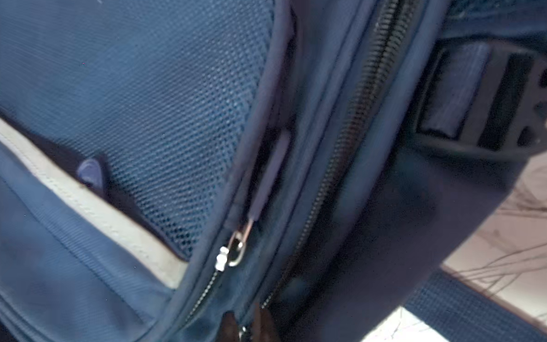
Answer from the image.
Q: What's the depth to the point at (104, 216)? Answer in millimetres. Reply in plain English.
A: About 112 mm from the camera.
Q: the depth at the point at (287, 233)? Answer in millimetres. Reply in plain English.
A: Looks like 109 mm.
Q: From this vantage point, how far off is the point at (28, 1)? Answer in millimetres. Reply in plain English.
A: About 150 mm.
